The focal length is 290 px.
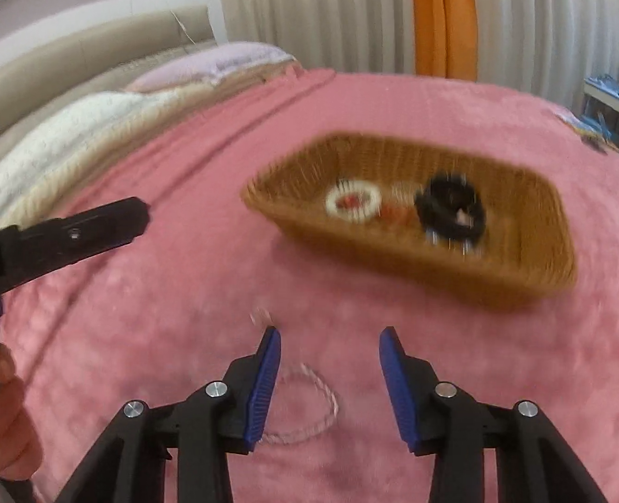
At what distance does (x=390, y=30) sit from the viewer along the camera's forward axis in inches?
54.43

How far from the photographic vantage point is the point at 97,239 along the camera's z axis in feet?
0.327

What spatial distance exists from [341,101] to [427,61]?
1295 millimetres

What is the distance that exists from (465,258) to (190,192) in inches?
15.49

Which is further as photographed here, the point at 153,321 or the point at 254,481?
the point at 153,321

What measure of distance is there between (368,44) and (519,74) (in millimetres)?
1037

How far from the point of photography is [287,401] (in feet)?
0.550

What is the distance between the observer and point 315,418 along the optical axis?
15.6 centimetres

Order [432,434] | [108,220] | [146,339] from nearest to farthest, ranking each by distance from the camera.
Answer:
[432,434]
[108,220]
[146,339]

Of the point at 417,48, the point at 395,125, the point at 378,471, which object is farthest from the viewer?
the point at 417,48

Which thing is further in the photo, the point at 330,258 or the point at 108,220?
the point at 330,258

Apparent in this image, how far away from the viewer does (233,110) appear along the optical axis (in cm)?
75.3

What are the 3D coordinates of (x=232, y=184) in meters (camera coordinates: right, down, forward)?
(-0.115, -0.100, 0.408)

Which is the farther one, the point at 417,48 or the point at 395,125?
the point at 417,48

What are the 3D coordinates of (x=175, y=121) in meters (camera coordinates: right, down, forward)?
(-0.365, -0.351, 0.652)

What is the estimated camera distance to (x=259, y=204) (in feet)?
0.773

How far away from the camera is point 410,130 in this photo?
1.617ft

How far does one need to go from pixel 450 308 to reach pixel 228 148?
504 mm

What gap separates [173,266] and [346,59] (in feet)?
6.322

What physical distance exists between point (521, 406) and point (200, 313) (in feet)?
0.782

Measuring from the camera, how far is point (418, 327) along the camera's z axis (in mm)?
193

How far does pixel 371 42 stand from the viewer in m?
1.488

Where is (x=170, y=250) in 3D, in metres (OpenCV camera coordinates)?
(-0.165, -0.003, 0.310)
